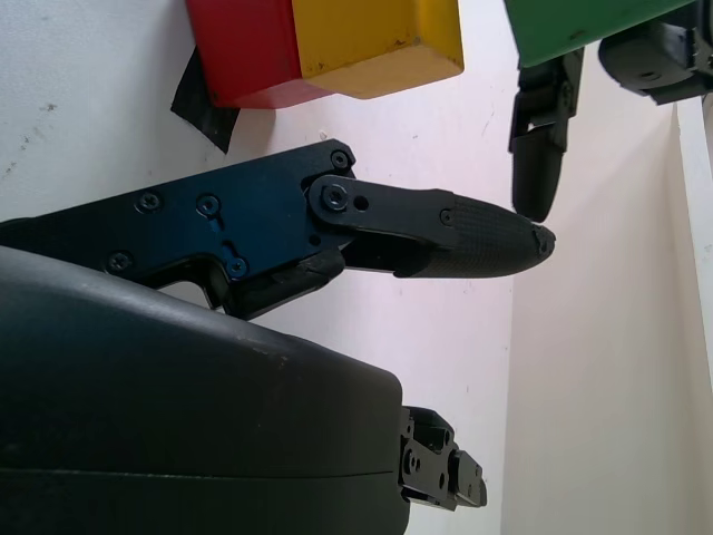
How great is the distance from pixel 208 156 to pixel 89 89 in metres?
0.05

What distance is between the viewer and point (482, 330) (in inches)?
17.69

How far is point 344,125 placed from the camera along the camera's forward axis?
0.26 meters

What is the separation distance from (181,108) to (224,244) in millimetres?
107

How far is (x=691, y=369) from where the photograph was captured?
0.41 m

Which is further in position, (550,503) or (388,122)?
(550,503)

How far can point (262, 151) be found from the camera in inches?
7.80

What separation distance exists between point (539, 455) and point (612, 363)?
0.12 metres

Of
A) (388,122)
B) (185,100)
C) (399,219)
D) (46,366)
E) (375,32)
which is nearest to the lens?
(46,366)

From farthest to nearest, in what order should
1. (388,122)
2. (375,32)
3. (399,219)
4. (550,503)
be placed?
(550,503) → (388,122) → (375,32) → (399,219)

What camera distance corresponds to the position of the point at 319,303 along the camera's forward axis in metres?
0.23

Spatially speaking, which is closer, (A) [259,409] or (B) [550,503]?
(A) [259,409]

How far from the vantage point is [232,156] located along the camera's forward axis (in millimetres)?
182

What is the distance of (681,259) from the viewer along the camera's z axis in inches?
17.78

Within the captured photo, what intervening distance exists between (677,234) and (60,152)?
544 millimetres

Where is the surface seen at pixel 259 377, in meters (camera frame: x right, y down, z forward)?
(-0.016, 0.016, 0.065)

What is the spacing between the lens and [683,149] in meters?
0.46

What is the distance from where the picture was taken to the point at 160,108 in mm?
154

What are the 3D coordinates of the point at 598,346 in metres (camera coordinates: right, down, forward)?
(0.257, 0.086, 0.481)

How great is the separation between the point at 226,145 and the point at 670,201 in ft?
1.69

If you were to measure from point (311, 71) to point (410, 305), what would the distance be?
0.20m

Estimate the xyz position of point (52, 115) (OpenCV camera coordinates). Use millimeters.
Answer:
(-90, -44, 125)
